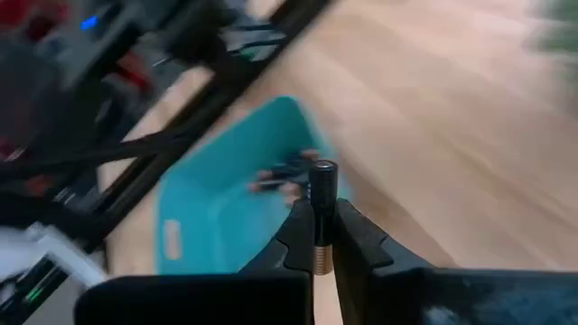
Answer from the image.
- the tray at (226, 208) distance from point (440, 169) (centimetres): 25.7
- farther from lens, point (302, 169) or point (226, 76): point (226, 76)
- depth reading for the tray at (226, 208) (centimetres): 38.2
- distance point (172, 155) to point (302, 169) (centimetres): 24.8
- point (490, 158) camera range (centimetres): 24.5
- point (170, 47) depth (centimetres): 34.5
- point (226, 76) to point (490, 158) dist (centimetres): 33.9
